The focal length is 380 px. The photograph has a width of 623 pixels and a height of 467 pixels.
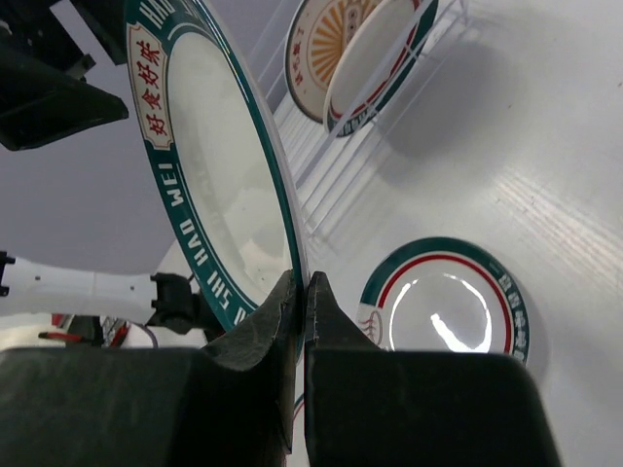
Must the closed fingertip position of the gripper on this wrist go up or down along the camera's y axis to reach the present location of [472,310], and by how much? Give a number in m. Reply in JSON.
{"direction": "down", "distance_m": 0.063}

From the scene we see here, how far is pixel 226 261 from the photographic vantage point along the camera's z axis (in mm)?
249

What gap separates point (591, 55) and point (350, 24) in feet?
0.83

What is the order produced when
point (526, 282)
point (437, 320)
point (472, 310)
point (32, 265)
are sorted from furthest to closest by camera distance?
point (32, 265) → point (437, 320) → point (472, 310) → point (526, 282)

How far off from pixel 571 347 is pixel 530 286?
63mm

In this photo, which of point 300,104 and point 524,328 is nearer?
point 524,328

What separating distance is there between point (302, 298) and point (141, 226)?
85.6 cm

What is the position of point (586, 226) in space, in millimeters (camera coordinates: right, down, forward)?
(242, -5, 344)

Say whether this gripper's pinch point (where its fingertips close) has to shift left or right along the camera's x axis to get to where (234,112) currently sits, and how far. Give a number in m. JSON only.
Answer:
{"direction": "left", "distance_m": 0.037}

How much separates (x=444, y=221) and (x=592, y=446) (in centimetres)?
24.4

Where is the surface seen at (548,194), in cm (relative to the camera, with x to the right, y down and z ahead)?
(22.5, -3.7, 37.2)

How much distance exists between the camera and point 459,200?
0.44m

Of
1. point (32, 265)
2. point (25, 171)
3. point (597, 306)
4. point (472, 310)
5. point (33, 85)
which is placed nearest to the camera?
point (33, 85)

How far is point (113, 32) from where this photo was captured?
0.892ft

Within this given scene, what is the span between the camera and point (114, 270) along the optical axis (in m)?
0.91

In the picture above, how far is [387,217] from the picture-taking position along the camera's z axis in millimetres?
507

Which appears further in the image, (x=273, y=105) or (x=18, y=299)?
(x=273, y=105)

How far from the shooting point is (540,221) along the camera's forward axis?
1.219 ft

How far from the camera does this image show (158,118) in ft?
0.78

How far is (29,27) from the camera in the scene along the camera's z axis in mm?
253

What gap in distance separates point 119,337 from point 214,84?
1013 millimetres

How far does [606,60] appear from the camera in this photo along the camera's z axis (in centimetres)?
36.8

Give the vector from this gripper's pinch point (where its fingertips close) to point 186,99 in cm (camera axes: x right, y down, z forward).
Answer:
(-7.1, -9.4, 6.9)

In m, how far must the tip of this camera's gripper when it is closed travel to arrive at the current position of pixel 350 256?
0.39

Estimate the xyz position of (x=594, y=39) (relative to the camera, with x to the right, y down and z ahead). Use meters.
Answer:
(0.277, -0.194, 0.382)

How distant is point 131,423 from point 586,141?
43.9cm

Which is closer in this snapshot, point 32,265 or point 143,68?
point 143,68
